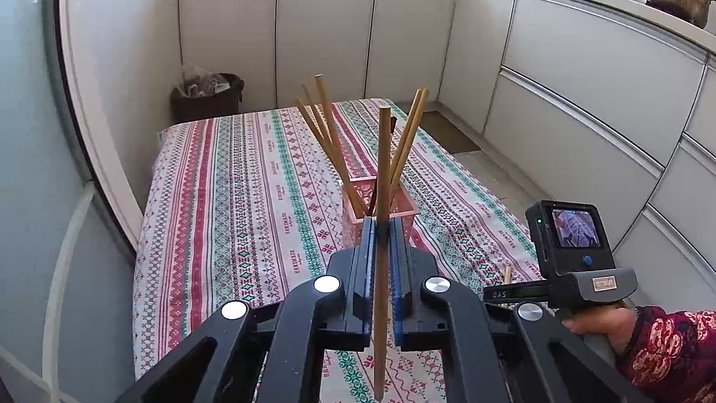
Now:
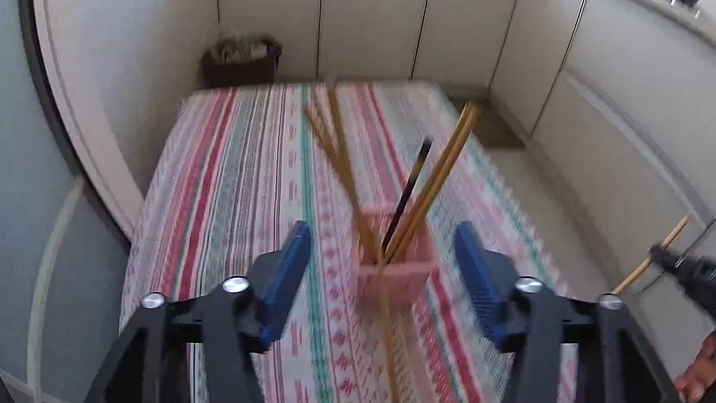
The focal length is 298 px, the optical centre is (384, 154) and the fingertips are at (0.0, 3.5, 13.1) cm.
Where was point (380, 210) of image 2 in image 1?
[363, 179]
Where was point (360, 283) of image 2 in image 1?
[354, 234]
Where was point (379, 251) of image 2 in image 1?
[368, 209]
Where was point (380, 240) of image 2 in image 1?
[367, 203]
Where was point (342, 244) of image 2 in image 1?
[332, 225]
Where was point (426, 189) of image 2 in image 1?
[398, 152]
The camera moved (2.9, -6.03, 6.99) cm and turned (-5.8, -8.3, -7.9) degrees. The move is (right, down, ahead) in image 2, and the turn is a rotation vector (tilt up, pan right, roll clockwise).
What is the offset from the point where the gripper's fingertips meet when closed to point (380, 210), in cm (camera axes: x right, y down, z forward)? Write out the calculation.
Match in image 1: (363, 179)
Lens distortion: small
Without the rotation = (363, 179) rotated by (5.8, 8.3, 7.9) degrees = (405, 149)
Disparity in y = 149 - 210 = -61 px
Pixels from centre = 149 - 154 = -5 px
Depth = (focal length * move down - pixels from centre * move ahead) / disparity = (298 * (-6.03) - (-5) * 6.99) / (-61) = (-1796.94 - (-34.95)) / (-61) = -1761.99 / (-61) = 28.9 cm
Right of the camera = (x - centre x) * depth / focal length = (380 - 384) * 28.9 / 298 = -0.4 cm
Down from the camera = (y - centre y) * depth / focal length = (210 - 154) * 28.9 / 298 = 5.4 cm
From the fingertips = (right, down, depth) - fingertips = (-0.4, 5.4, 28.9) - (0.0, 3.5, 13.1) = (-0.4, 1.9, 15.8) cm
Between the fingers? no
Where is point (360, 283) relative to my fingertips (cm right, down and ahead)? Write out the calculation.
Match in image 1: (354, 234)
Lens distortion: too large to triangulate
Estimated depth ~ 24.9 cm
Right of the camera ~ -2.2 cm
Down from the camera ~ 11.6 cm
From the fingertips = (right, down, depth) - fingertips = (-2.2, 11.6, 24.9) - (0.0, 3.5, 13.1) = (-2.2, 8.1, 11.8) cm
Between the fingers? no
